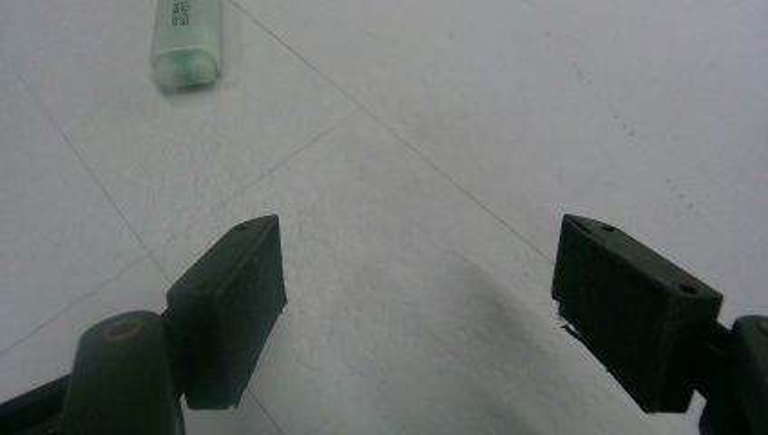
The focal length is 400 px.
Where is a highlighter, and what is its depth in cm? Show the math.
Position in the image: (185, 40)
Edges: (153, 45), (221, 45)
Size in the image = 221 - 153 = 68 px
Real size ~ 2.5 cm
Depth = focal length * real size / size in the image = 400 * 2.5 / 68 = 14.7 cm
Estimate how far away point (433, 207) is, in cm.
13.9
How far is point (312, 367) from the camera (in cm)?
11.3
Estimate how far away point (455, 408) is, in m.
0.110
